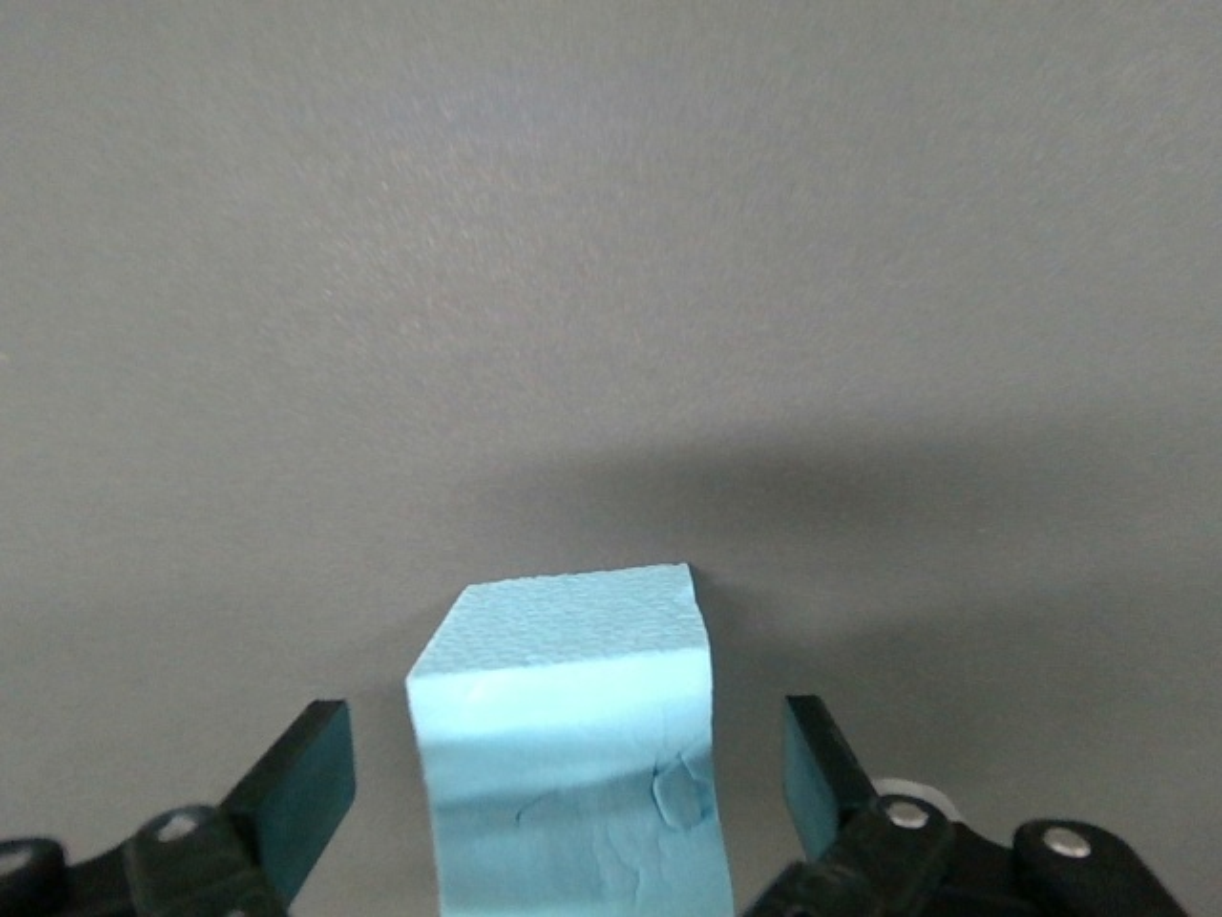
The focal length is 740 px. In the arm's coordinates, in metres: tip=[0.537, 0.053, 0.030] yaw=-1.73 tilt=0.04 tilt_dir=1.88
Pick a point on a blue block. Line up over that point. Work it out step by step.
Blue block: pixel (562, 688)
Going straight down, the gripper lands at: (570, 746)
Gap right in the picture ≈ 0.002 m
Gap up in the picture ≈ 0.027 m
Picture right, in the arm's axes = (cos(yaw), sin(yaw)) = (cos(-1.73), sin(-1.73)) = (-0.159, -0.987)
Picture up, in the arm's axes = (-sin(yaw), cos(yaw)) = (0.987, -0.159)
Move = gap right · picture right + gap up · picture up = 0.002 · (-0.159, -0.987) + 0.027 · (0.987, -0.159) = (0.026, -0.006) m
Target = tip + move = (0.537, 0.053) + (0.026, -0.006) = (0.563, 0.047) m
Distance to move = √(0.026² + (-0.006)²) = 0.027 m
Lined up before the move (within 0.02 m)? 0.027 ≥ 0.02, so no
